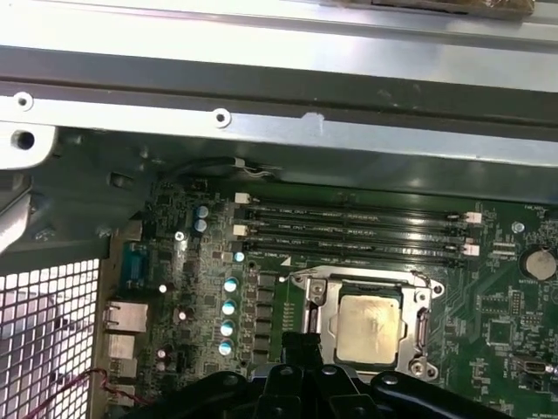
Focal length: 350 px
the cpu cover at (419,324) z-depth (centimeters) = 22.6
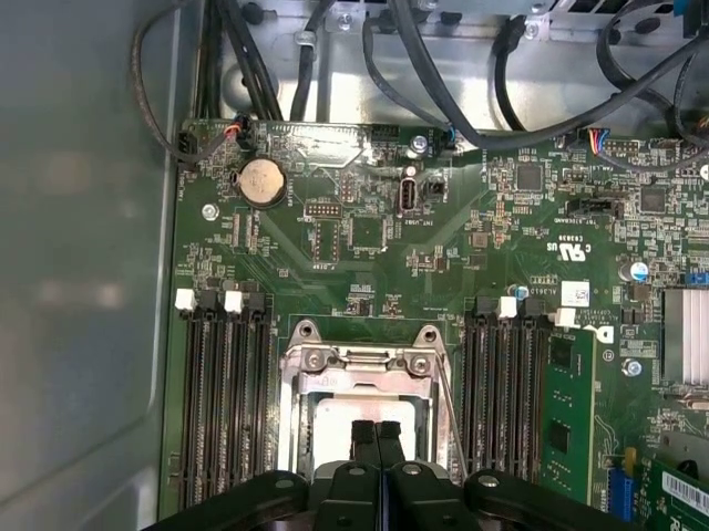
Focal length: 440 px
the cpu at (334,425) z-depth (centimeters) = 18.8
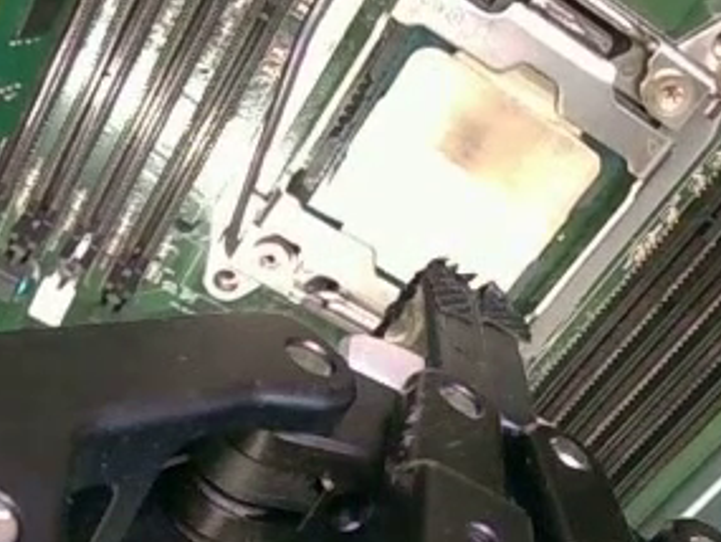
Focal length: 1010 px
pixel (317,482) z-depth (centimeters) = 11.0
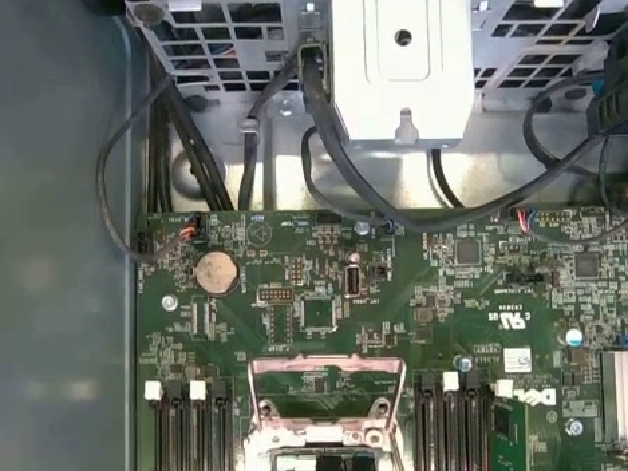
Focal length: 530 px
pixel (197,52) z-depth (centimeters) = 23.4
